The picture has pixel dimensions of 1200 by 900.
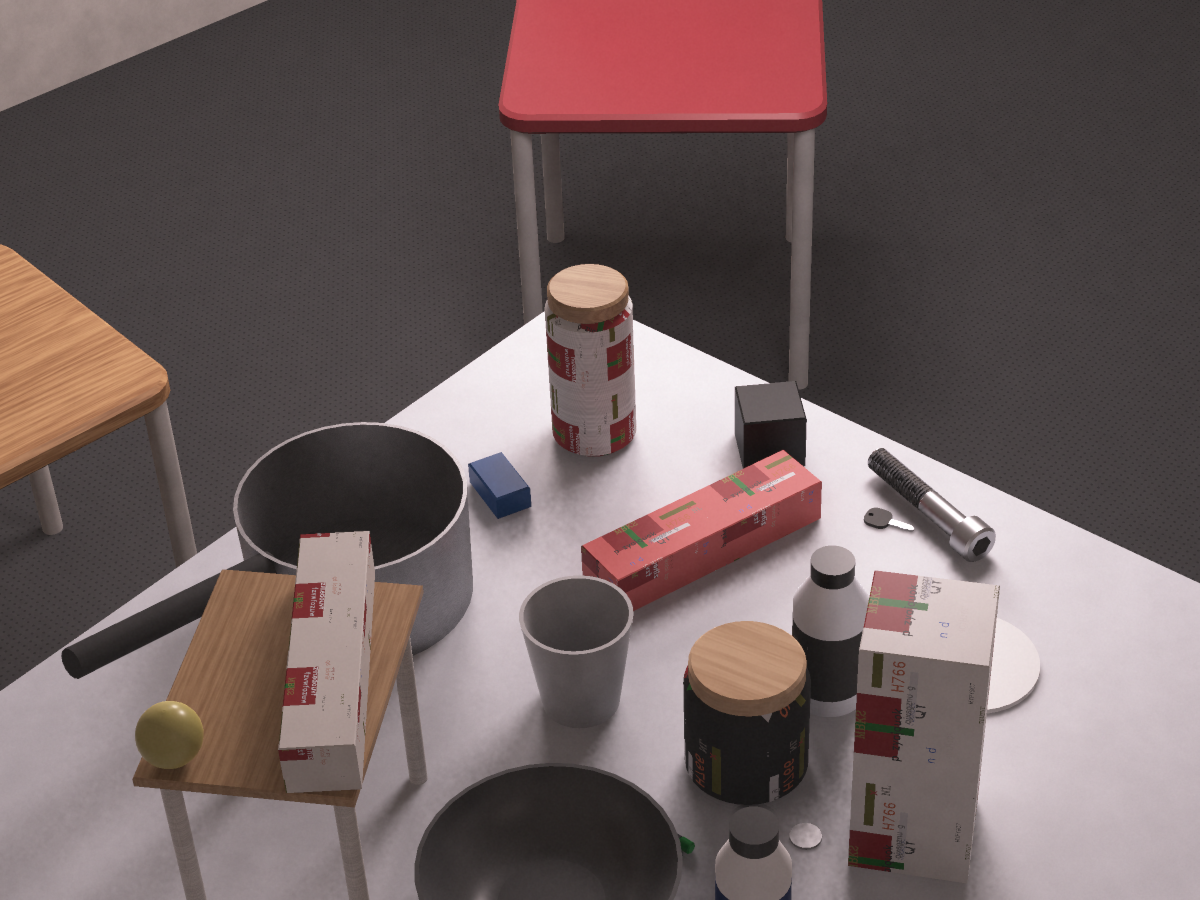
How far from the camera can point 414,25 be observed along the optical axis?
4110 mm

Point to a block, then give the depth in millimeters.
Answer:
(499, 485), 1727 millimeters

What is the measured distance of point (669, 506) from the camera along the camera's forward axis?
1.674 m

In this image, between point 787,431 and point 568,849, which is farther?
point 787,431

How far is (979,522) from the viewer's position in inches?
65.35

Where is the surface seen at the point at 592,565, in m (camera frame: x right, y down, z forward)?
(-0.006, 0.085, 1.640)

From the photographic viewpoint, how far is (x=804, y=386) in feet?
10.547

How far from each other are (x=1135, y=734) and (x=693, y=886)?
33.3cm

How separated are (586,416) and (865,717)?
47.0 centimetres

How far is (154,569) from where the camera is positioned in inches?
116.63

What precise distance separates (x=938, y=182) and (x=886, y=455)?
1975 mm

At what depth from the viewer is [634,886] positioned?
4.689ft

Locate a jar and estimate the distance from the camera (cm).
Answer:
(746, 713), 143.4 cm

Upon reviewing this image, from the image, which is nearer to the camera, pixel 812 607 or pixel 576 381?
pixel 812 607

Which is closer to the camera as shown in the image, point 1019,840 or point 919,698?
point 919,698

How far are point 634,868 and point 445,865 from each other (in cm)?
12.2

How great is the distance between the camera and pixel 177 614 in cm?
150.3

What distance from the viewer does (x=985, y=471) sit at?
3.057 metres

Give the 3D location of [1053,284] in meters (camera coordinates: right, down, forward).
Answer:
(0.694, -0.253, 3.395)
